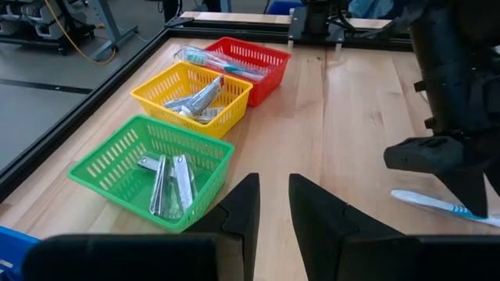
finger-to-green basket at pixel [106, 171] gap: 0.274 metres
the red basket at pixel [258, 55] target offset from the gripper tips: 0.000 metres to the left, then 0.047 metres up, then 0.411 metres forward
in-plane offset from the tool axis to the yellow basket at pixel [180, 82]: 0.137 metres to the left, then 0.004 metres up
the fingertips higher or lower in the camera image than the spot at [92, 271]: higher
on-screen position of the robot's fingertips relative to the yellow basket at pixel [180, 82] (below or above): below
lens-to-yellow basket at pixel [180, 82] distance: 0.439 metres
